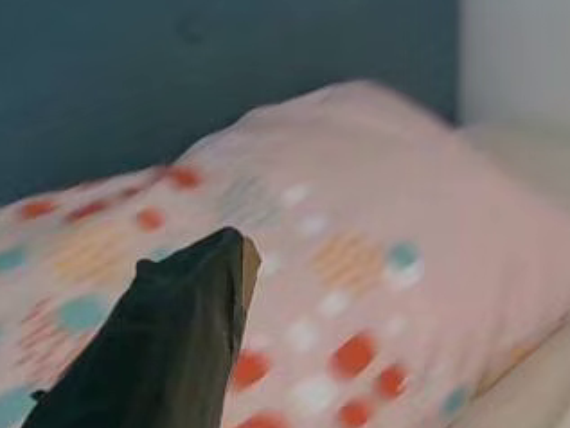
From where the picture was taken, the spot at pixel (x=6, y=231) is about 58.1 centimeters away.
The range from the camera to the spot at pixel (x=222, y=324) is 10.0 centimeters.
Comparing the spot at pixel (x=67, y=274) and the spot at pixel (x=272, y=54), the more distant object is the spot at pixel (x=272, y=54).
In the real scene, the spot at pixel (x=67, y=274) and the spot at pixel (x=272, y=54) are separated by 36.2 centimeters, point to point.
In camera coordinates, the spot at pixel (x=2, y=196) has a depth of 64.2 centimeters.
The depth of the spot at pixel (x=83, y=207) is 60.1 centimeters.
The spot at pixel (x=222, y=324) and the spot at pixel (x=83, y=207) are 52.2 centimeters apart.
